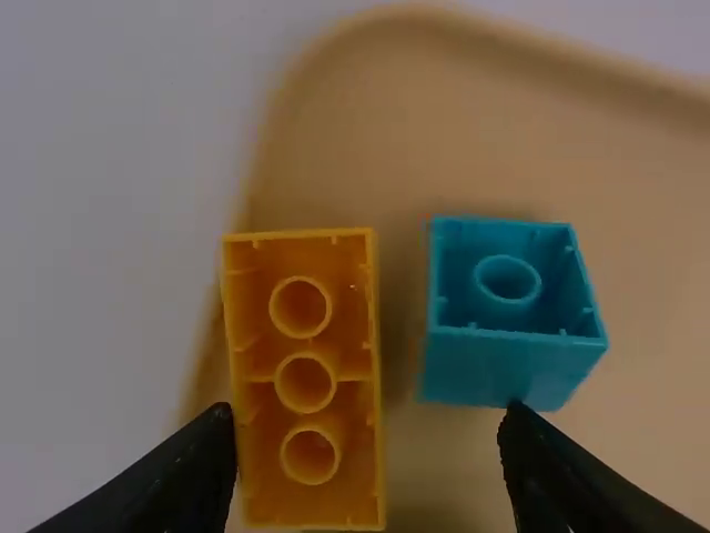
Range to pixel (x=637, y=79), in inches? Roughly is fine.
Around 4 inches.
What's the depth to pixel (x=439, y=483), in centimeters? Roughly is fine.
About 12 centimeters from the camera.
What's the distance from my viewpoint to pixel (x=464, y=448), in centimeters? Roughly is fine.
Pixel (x=464, y=448) sits about 11 centimeters away.
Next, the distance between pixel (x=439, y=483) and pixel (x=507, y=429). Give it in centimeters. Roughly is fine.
Best guess: 4 centimeters.
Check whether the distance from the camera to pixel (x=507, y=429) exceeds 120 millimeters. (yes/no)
no
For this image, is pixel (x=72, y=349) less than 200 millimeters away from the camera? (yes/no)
yes
